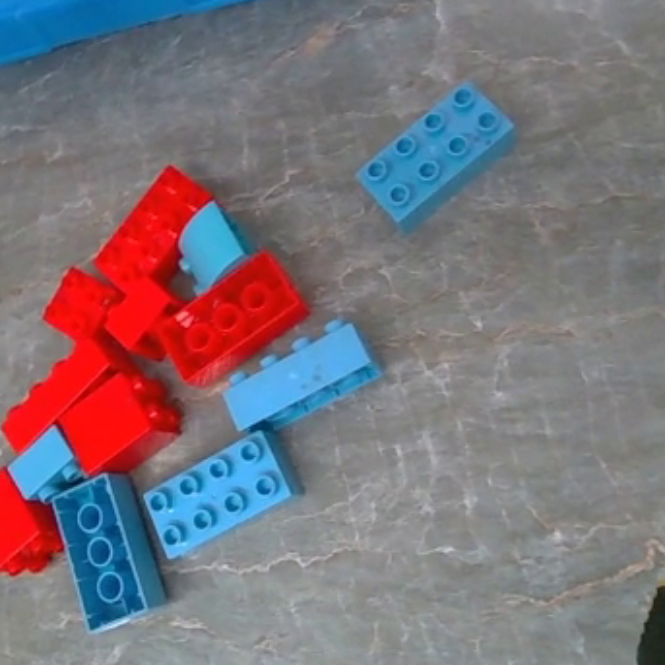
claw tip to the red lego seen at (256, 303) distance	25.5 centimetres
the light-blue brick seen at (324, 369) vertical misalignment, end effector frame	8.0 centimetres down
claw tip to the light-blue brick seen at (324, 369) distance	22.1 centimetres
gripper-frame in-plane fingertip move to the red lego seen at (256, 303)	0.3 centimetres left / 6.9 centimetres down
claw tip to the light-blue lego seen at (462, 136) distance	26.9 centimetres
